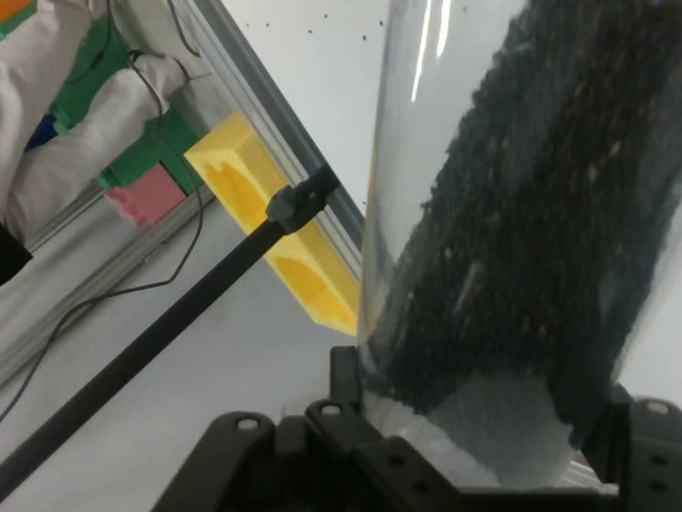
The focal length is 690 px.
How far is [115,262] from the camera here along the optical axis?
2379 millimetres

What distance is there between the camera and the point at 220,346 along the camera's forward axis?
63.47 inches

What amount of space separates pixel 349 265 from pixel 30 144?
1.806 metres

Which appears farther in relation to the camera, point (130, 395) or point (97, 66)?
point (97, 66)

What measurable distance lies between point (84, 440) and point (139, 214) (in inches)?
39.29

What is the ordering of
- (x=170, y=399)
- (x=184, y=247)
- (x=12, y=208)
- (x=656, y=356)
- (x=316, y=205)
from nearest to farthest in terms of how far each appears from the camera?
(x=656, y=356), (x=316, y=205), (x=170, y=399), (x=12, y=208), (x=184, y=247)

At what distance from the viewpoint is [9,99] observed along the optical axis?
1.804m

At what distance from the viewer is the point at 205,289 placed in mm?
594

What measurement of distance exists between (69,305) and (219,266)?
187.3 cm

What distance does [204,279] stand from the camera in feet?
1.961

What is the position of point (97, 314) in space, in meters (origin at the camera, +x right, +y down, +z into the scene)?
(-0.803, 0.194, 2.309)

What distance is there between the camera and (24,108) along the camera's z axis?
184.1cm

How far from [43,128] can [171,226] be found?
20.59 inches

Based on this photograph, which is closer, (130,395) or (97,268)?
(130,395)

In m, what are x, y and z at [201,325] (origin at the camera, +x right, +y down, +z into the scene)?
(-0.349, 0.173, 1.749)

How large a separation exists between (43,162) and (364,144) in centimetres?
166.8

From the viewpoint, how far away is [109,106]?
2093mm

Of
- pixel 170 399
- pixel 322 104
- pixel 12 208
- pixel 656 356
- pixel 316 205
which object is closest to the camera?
pixel 656 356

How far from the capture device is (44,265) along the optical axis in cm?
305.7

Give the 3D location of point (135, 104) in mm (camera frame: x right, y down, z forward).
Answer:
(-626, -463, 2127)

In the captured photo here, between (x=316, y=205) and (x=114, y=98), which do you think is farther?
(x=114, y=98)

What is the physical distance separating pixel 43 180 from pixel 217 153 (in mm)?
1319

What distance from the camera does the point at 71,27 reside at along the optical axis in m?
1.953
